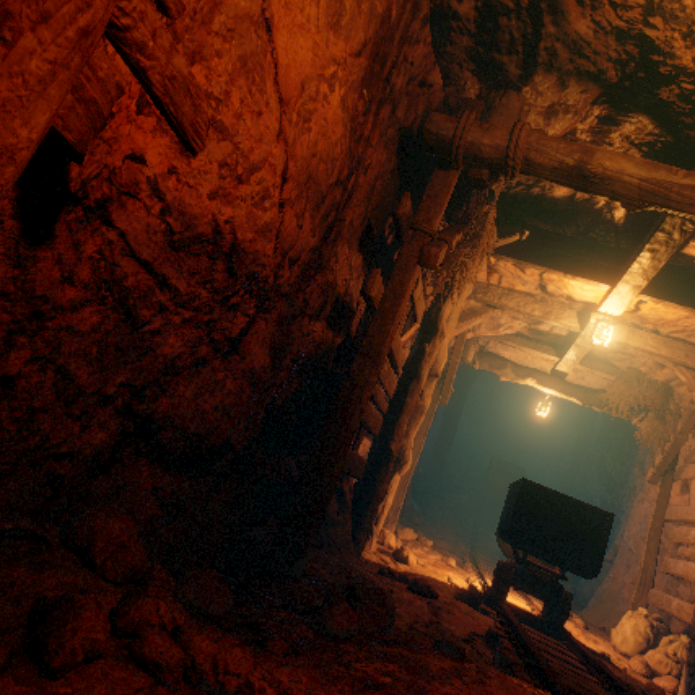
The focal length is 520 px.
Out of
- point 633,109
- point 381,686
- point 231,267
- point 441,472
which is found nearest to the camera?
point 381,686

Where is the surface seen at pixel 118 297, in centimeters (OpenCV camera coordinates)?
(-104, -24, 235)

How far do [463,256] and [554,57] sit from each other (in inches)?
84.0

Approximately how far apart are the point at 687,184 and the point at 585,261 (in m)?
2.71

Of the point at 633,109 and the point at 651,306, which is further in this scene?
the point at 651,306

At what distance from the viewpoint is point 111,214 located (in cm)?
211

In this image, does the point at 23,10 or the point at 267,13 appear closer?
the point at 23,10

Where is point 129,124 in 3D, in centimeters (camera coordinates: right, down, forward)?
(-85, -88, 195)

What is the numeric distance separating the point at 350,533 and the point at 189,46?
5452 millimetres

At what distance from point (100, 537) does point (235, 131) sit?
1899 millimetres

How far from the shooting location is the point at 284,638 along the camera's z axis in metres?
2.77

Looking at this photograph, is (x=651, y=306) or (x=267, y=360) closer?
(x=267, y=360)

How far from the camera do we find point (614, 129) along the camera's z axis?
462 cm

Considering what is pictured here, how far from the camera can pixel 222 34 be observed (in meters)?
2.21

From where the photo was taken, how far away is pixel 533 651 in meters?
3.78

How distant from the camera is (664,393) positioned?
901cm

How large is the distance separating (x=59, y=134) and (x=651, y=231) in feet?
17.9

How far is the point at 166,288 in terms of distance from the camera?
2582 millimetres

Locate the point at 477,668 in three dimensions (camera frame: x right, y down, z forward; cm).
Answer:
(70, 170, 297)

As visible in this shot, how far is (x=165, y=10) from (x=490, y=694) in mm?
3113

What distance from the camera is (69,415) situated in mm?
2388

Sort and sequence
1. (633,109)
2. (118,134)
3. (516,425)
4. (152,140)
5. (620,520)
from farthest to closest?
1. (516,425)
2. (620,520)
3. (633,109)
4. (152,140)
5. (118,134)

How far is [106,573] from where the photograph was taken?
2130 mm
